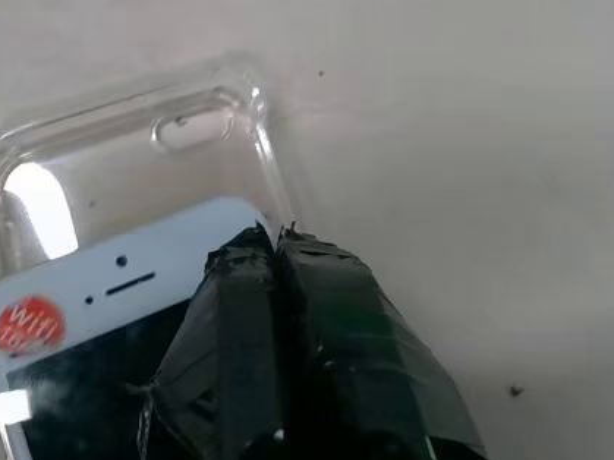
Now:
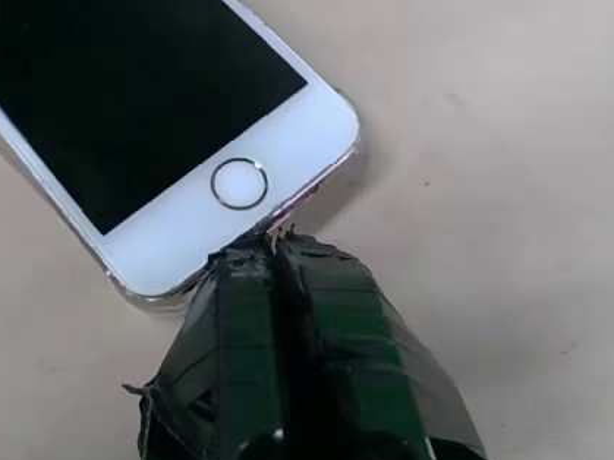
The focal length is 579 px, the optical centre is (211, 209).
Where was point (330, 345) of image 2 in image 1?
on the gripper
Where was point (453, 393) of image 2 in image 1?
on the gripper
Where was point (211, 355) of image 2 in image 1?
on the gripper
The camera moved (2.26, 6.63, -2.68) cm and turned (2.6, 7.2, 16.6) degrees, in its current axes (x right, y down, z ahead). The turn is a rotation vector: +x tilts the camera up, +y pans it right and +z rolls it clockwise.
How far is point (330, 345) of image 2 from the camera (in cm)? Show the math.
Match in image 1: it moves with the camera, so can't triangulate
Depth by eye: about 6.3 cm
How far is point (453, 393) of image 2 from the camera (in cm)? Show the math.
Match in image 1: it moves with the camera, so can't triangulate
Depth by eye: about 6.3 cm
